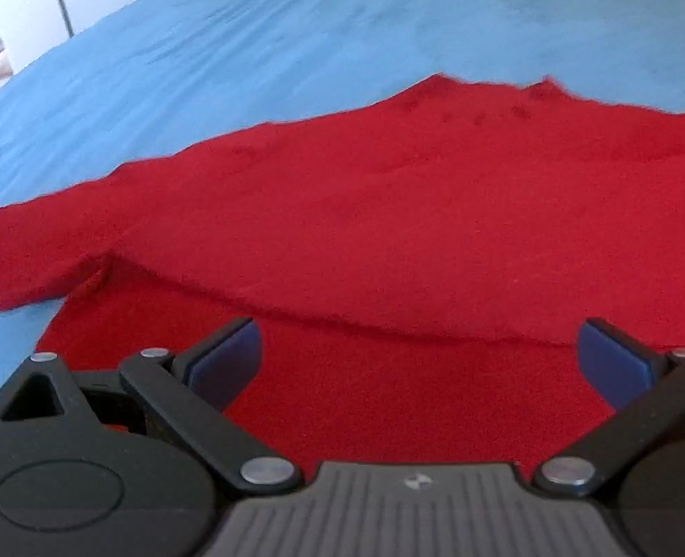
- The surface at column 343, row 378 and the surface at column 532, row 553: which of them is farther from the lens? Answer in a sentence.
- The farther one is the surface at column 343, row 378.
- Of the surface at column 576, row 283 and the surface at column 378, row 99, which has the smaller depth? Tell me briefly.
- The surface at column 576, row 283.
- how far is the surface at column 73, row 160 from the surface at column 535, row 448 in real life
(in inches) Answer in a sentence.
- That's roughly 19.2in.
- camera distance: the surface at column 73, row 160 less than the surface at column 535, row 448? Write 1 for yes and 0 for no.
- 0
